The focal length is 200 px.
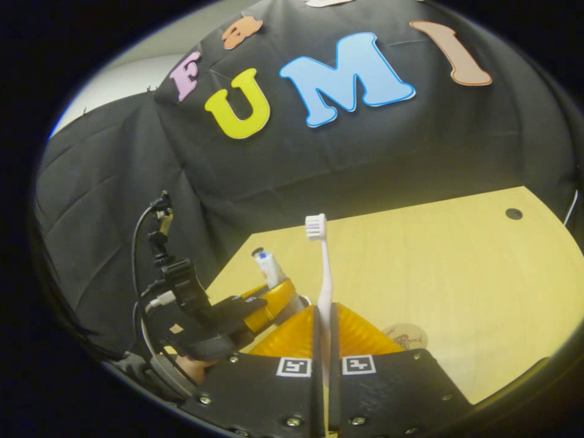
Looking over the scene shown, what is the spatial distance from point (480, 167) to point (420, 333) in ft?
1.749

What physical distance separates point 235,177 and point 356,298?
746 millimetres

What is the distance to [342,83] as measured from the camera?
0.425 m

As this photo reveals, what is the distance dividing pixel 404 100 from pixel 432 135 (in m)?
0.137

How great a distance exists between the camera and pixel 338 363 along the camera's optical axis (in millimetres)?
62

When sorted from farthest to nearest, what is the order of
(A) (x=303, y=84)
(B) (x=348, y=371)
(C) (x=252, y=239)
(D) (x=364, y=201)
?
(C) (x=252, y=239)
(D) (x=364, y=201)
(A) (x=303, y=84)
(B) (x=348, y=371)

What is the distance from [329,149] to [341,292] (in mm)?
488

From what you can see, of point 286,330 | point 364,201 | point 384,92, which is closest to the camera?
point 286,330

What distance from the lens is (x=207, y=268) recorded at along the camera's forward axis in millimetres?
1018

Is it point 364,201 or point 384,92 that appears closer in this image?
point 384,92

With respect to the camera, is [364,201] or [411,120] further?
[364,201]

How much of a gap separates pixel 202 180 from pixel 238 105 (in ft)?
1.634

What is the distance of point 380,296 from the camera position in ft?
1.087

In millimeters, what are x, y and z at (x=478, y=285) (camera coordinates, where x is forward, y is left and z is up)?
(215, -337, -141)

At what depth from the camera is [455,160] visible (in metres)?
0.387

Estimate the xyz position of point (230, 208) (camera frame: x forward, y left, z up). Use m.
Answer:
(0.985, 0.324, 0.063)

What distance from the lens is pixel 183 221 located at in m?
0.960

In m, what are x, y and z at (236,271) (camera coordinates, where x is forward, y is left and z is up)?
(0.673, 0.206, -0.211)

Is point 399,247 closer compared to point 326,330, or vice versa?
point 326,330

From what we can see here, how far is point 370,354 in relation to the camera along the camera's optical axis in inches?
2.42

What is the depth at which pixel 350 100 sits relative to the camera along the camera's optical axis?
452 mm

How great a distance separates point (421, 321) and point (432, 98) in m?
0.588

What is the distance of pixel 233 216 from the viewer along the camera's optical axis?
1.013 m
